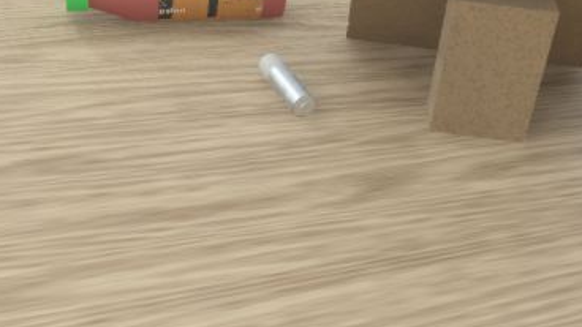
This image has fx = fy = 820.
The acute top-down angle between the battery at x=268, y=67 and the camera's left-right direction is 66 deg.
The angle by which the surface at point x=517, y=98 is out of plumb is 0 deg.
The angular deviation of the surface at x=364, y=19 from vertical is 42 deg.
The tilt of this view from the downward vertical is 55 deg.
